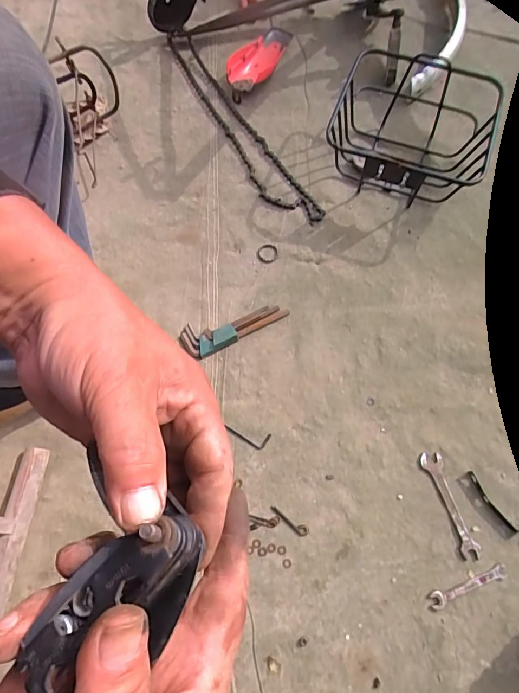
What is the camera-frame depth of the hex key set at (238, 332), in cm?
68.4
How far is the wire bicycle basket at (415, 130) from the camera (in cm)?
73.2
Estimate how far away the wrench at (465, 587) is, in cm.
57.1
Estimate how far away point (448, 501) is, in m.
0.605
